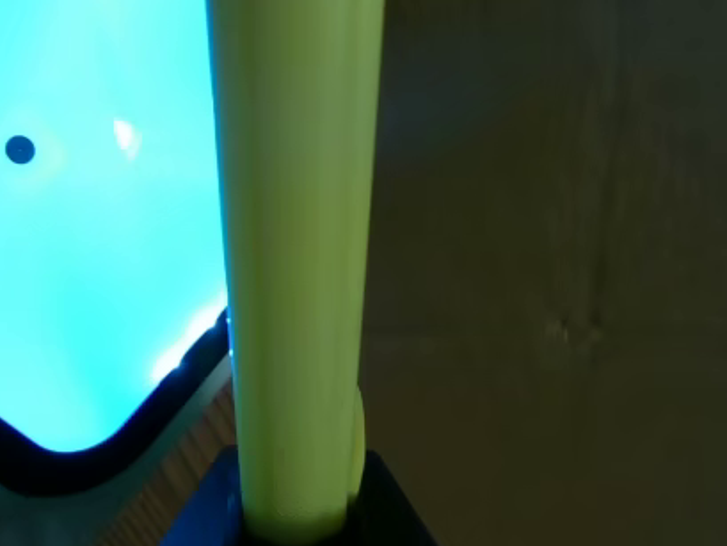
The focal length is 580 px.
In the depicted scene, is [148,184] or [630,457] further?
[630,457]

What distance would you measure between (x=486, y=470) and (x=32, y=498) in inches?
7.85

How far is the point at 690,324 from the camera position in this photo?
0.177 metres

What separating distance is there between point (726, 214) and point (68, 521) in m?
0.165

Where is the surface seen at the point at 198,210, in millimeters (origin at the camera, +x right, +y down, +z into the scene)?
(-26, -10, 89)

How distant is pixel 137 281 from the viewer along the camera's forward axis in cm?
8.4

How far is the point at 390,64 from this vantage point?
16.8 cm

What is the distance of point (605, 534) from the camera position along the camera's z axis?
0.239 meters

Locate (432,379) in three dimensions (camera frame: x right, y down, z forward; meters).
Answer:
(0.026, 0.042, 0.230)

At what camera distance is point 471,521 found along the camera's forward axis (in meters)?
0.267

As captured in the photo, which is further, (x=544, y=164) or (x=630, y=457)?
(x=630, y=457)

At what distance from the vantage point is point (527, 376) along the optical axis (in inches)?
8.30

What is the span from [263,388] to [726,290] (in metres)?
0.152

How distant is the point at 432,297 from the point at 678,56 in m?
0.102

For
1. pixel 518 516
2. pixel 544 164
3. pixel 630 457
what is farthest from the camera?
pixel 518 516

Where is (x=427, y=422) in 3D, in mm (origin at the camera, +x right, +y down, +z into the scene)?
(26, 62, 243)

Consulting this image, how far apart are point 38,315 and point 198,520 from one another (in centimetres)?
3.5

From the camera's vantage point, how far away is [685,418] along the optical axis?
0.196 meters

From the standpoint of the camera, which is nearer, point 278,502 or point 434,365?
point 278,502

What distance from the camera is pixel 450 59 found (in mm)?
161

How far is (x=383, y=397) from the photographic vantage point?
0.806 ft

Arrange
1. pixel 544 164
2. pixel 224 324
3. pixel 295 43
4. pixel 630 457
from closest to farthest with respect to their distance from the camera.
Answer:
pixel 295 43
pixel 224 324
pixel 544 164
pixel 630 457

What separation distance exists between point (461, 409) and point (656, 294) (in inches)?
3.43
